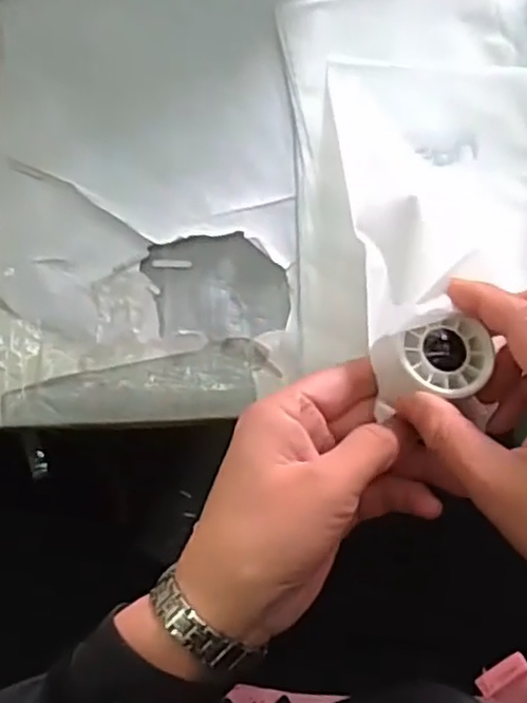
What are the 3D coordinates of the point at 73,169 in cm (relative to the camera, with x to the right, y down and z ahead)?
(-9.3, -8.8, 39.9)

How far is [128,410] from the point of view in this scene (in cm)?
37.6

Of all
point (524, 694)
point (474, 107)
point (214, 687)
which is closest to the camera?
point (214, 687)

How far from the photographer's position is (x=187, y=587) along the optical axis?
0.28 metres

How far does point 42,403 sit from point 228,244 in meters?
0.12

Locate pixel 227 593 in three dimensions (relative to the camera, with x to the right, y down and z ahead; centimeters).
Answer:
(-1.4, 9.4, 26.6)

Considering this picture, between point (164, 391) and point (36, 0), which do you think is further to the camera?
point (36, 0)

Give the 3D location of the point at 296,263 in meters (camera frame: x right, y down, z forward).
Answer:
(0.018, -0.043, 0.380)

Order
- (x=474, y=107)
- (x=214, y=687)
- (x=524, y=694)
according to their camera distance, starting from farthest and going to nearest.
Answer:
1. (x=474, y=107)
2. (x=524, y=694)
3. (x=214, y=687)

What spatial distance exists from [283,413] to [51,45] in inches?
9.42

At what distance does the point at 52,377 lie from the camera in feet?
1.24

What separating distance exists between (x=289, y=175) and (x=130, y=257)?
0.09 m

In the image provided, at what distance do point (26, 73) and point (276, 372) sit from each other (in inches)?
7.88

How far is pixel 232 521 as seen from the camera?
10.86 inches

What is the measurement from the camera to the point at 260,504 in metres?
0.27

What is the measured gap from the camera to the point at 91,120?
404 mm

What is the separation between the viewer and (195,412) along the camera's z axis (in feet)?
1.23

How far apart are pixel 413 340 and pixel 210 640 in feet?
0.50

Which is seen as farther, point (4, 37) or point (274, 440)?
point (4, 37)

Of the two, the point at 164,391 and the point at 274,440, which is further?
the point at 164,391

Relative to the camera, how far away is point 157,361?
37.6 cm

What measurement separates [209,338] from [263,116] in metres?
0.12

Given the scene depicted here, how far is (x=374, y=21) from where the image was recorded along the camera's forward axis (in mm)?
403
